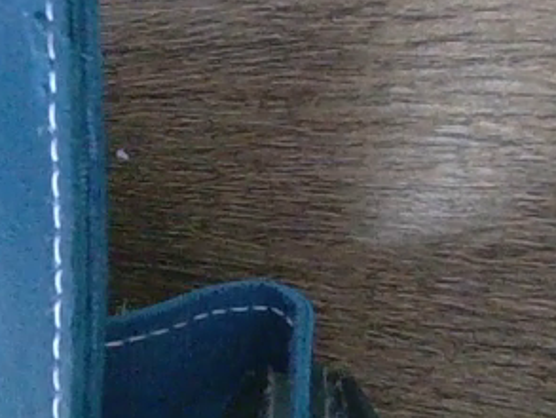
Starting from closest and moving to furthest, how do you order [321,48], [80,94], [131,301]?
[80,94] → [321,48] → [131,301]

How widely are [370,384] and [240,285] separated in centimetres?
2.2

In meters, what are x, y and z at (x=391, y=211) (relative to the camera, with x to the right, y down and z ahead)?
(0.014, 0.000, 0.094)

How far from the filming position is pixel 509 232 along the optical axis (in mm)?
87

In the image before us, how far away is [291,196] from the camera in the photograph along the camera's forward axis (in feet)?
0.329

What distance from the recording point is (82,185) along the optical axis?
72 millimetres

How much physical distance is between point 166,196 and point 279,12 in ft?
0.107

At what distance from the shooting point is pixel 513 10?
83 mm

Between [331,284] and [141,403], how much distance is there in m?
0.029

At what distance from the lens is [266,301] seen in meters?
0.097

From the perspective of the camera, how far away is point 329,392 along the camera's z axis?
0.292ft

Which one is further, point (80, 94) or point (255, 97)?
point (255, 97)

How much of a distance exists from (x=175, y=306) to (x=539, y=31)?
5.5 cm

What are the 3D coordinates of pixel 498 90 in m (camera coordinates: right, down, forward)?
(0.026, -0.014, 0.085)

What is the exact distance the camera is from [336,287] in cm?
9.9

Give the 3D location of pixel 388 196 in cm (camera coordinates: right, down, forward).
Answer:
(1.4, -0.2, 9.4)

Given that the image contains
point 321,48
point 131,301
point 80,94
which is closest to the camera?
point 80,94

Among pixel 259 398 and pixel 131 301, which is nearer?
pixel 259 398

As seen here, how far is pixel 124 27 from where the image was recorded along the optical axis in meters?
0.109

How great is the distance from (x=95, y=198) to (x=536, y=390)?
5.6 centimetres

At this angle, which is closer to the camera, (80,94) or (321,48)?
(80,94)

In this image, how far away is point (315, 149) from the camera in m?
0.098
